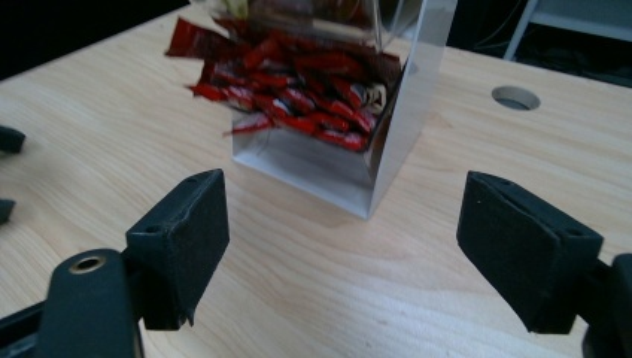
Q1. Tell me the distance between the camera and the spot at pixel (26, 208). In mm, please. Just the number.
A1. 265

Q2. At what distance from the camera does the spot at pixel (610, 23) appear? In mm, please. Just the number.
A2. 1357

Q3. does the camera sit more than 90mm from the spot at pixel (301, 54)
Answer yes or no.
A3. Yes.

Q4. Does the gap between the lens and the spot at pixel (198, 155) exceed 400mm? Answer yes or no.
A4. No.

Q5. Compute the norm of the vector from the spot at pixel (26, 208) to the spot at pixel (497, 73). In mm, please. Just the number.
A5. 503

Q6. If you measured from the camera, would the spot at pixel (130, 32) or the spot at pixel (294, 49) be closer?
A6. spot at pixel (294, 49)

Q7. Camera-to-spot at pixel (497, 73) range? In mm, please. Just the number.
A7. 393

